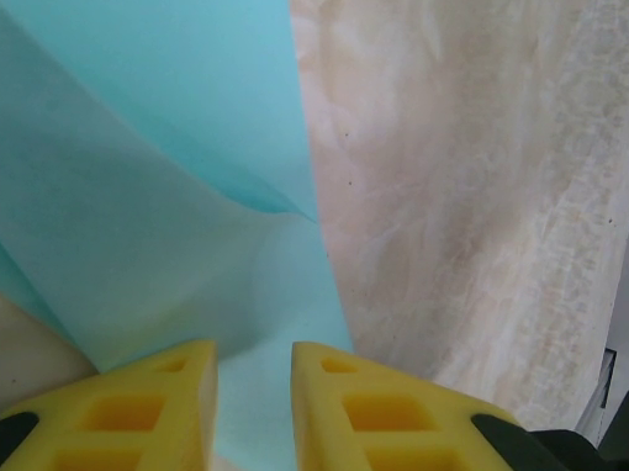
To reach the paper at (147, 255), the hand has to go left.
